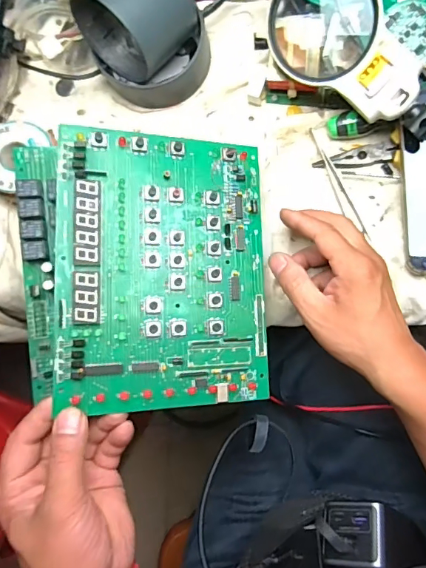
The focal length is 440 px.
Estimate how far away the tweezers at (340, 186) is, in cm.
41.9
